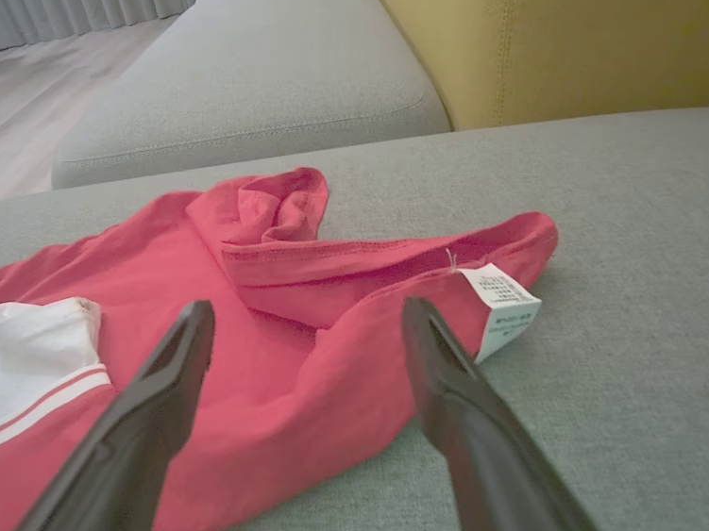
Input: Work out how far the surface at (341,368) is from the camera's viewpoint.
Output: roughly 18.1 cm
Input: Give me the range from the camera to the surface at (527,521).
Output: roughly 6.2 cm
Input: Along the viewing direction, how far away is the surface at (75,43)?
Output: roughly 304.0 cm
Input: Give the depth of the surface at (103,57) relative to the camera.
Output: roughly 258.9 cm
